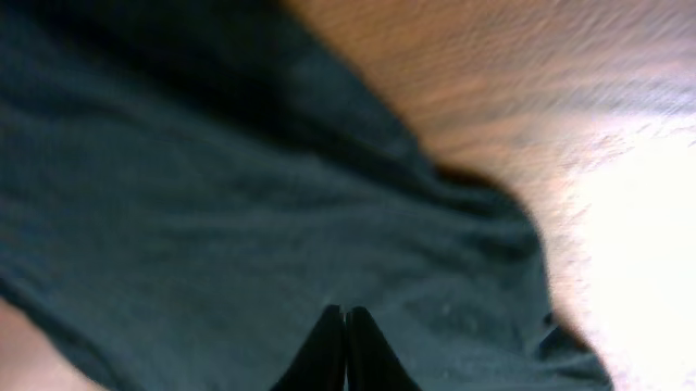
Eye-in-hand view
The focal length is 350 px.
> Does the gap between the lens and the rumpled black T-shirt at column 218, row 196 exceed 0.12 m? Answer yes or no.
Yes.
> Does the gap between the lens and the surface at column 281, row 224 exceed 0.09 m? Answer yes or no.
Yes.
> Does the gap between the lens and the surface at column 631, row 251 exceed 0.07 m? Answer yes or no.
Yes.
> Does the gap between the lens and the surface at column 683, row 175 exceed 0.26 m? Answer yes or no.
No.
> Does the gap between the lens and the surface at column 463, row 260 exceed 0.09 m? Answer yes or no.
Yes.
